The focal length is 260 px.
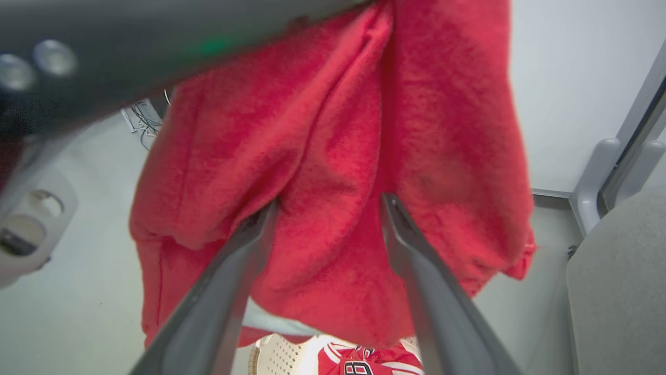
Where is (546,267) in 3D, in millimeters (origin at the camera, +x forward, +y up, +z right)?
(574, -192, 506)

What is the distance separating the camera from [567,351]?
17.51 inches

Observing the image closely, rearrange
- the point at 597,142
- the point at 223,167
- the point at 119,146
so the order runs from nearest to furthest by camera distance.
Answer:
the point at 223,167, the point at 597,142, the point at 119,146

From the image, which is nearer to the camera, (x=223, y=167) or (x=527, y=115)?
(x=223, y=167)

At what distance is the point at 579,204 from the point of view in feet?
1.974

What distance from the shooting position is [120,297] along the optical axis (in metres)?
0.709

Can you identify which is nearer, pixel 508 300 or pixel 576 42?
pixel 576 42

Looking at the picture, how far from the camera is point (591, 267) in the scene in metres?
0.364

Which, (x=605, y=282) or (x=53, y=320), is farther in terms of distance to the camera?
(x=53, y=320)

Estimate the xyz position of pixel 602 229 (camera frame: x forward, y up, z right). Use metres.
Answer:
(0.371, -0.069, 0.422)

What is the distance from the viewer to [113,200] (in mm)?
1096

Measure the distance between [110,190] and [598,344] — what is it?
5.374 ft

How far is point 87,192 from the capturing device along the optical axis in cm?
118.3

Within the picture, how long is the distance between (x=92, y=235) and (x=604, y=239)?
1.453 metres

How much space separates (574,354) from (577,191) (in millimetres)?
422

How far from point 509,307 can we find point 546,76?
48.5 centimetres

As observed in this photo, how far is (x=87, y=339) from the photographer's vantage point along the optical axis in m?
0.617

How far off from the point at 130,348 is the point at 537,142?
1.095 meters

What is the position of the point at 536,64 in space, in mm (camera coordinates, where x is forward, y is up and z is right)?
(488, 241, 410)

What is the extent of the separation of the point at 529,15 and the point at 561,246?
0.531 m

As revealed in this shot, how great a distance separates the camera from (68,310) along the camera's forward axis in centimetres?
69.1

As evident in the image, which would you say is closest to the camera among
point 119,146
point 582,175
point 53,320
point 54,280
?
point 582,175

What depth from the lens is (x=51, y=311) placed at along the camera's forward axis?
27.29 inches
